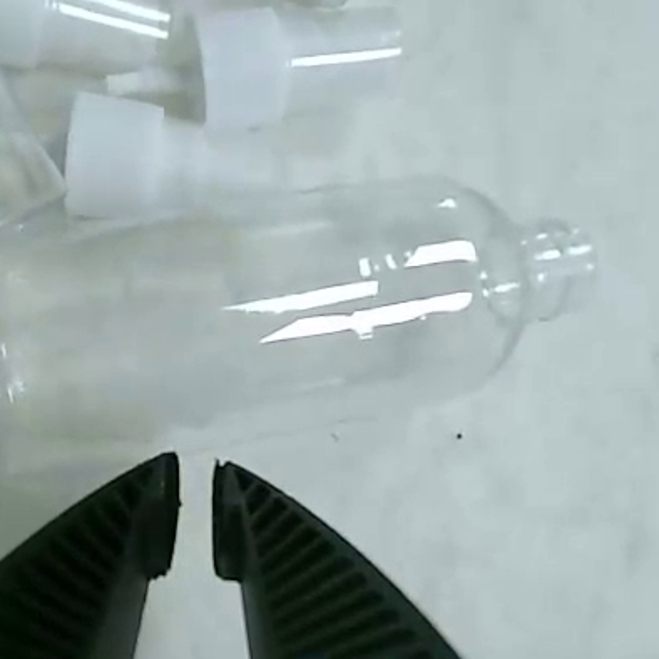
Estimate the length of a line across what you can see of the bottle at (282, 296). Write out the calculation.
Physical span ≈ 5.2 cm
Edge pixels: (268, 200), (303, 425)
Span in the image = √((303 − 268)² + (425 − 200)²) = 228 px
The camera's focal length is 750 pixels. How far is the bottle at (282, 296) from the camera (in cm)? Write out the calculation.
Distance = focal length × physical span ÷ span in the image = 750 × 5.2 ÷ 228 = 17.1 cm
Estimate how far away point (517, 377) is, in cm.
17.9
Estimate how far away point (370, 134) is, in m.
0.179
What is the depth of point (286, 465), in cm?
16.6
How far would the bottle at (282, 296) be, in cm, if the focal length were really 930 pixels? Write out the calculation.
Distance = focal length × physical span ÷ span in the image = 930 × 5.2 ÷ 228 = 21.2 cm
